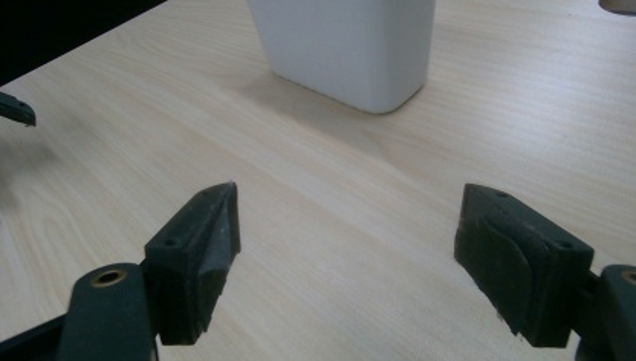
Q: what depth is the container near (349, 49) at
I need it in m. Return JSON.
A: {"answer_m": 0.218}
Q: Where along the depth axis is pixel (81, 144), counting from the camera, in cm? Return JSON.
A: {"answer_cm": 29.6}
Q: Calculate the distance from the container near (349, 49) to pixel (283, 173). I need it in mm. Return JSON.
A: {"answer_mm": 94}
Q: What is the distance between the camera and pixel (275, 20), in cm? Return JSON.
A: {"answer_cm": 25.0}
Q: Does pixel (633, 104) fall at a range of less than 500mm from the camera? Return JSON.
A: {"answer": true}
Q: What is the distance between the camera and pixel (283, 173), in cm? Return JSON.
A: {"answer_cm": 23.3}
